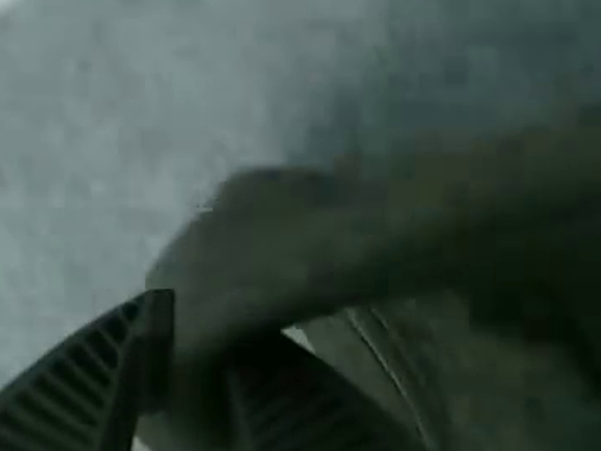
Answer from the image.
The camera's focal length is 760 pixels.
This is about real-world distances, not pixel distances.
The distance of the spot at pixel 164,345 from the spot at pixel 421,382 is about 131 mm.
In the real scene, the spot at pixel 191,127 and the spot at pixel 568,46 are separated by 131 mm, point to point.
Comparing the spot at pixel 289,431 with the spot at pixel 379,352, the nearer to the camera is the spot at pixel 289,431.
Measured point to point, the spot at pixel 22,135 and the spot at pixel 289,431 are 240 mm apart.
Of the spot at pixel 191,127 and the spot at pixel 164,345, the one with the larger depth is the spot at pixel 191,127.
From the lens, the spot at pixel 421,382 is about 237 mm away.
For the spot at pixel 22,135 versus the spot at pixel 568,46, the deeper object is the spot at pixel 22,135.
